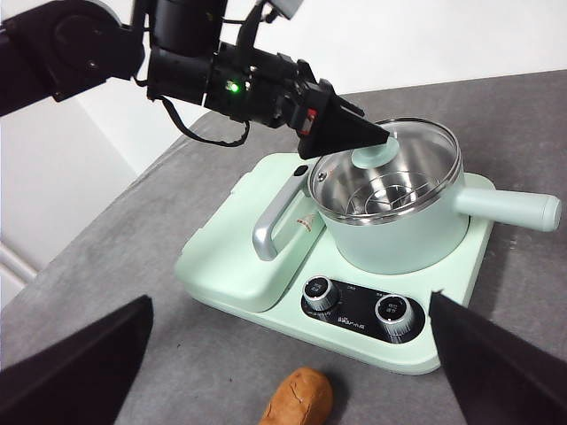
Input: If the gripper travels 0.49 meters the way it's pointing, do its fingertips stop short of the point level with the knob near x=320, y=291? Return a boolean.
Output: False
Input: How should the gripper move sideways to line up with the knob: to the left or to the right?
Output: Right.
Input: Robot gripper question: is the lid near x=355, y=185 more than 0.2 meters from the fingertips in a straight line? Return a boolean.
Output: True
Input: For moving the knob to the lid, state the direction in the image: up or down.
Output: Up.
